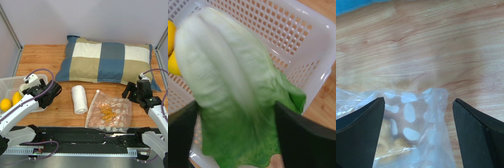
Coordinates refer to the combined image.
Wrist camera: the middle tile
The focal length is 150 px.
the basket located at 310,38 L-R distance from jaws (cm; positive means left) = -11.0
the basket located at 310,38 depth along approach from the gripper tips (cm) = 12.0
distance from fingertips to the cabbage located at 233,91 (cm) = 2.4
